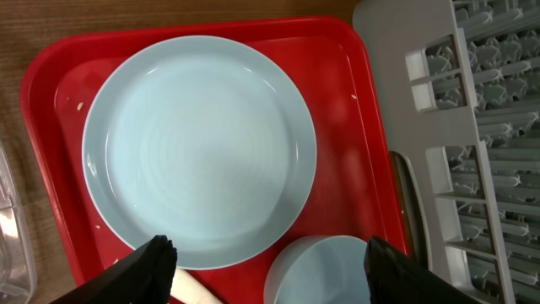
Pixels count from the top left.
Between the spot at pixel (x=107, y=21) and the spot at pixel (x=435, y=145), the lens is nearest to the spot at pixel (x=107, y=21).
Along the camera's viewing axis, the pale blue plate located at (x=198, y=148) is 231 millimeters out.
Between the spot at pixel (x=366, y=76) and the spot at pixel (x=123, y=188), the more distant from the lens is the spot at pixel (x=366, y=76).
